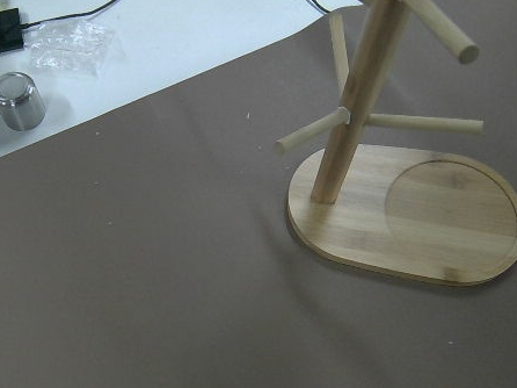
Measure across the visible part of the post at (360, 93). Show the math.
True size: about 2.3 cm
Endpoints: (345, 89), (376, 99)
Size in pixels = sqrt((376 - 345)^2 + (99 - 89)^2) = 33 px
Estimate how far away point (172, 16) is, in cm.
78.2
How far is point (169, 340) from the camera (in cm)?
48.2
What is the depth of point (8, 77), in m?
0.680
